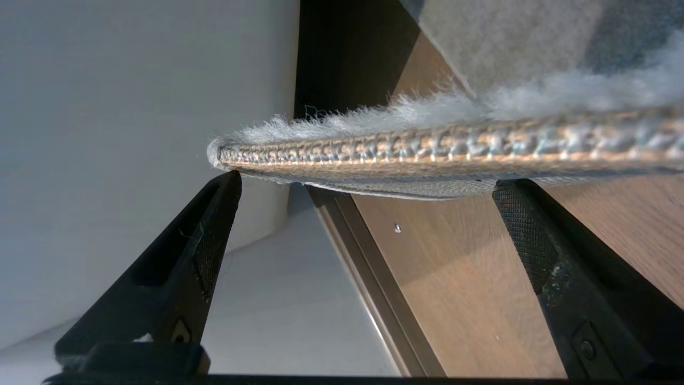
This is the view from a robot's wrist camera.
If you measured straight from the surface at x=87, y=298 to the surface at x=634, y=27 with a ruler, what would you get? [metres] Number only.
0.612
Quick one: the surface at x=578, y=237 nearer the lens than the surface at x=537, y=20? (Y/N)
Y
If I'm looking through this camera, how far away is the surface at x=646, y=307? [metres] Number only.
0.065
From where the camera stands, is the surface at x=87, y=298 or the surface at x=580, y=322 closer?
surface at x=580, y=322
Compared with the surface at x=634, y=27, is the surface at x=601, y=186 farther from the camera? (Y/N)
Y
